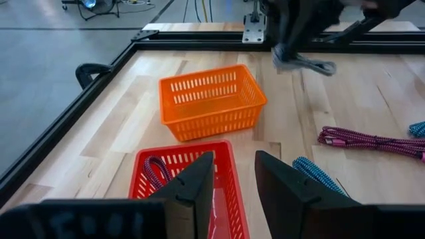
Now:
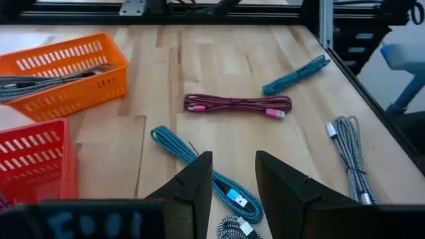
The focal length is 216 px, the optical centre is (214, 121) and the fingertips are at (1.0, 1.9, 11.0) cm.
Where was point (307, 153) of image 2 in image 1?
out of view
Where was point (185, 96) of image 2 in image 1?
[324, 129]
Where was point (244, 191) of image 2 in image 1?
out of view
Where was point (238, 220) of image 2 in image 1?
out of view
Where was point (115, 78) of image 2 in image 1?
[254, 110]
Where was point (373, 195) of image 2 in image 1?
out of view
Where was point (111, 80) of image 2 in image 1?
[250, 112]
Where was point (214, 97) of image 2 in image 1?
[356, 133]
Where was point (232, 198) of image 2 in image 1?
out of view
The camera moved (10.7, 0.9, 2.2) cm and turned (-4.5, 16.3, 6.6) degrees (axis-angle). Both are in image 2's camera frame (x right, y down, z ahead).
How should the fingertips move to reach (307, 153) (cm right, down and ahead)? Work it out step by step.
Match in image 1: out of view, so can't triangulate
Estimated depth ≈ 29.1 cm
Right of the camera ≈ 12.7 cm
Down from the camera ≈ 4.3 cm
Offset = (right, down, depth) - fingertips = (12.7, 4.3, 29.1) - (1.0, 1.9, 11.0) = (11.7, 2.4, 18.1) cm
Between the fingers? no
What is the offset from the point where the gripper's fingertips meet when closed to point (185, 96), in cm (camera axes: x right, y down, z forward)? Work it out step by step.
Match in image 1: (324, 129)
Lens distortion: small
Without the rotation = (324, 129) rotated by (4.5, -16.3, -6.6) degrees = (254, 104)
Shift in x = 254 - 185 = 69 px
Pixels from centre = 254 - 214 = 40 px
Depth = (focal length · move right - pixels from centre · move ahead) / shift = (216 · 10.7 - 40 · 2.2) / 69 = (2311.2 - 88) / 69 = 2223.2 / 69 = 32.2 cm
Right of the camera = (x - centre x) · depth / focal length = (185 - 214) · 32.2 / 216 = -4.3 cm
Down from the camera = (y - centre y) · depth / focal length = (96 - 121) · 32.2 / 216 = -3.7 cm
Offset = (right, down, depth) - fingertips = (-4.3, -3.7, 32.2) - (1.0, 1.9, 11.0) = (-5.3, -5.6, 21.2) cm
Between the fingers? no
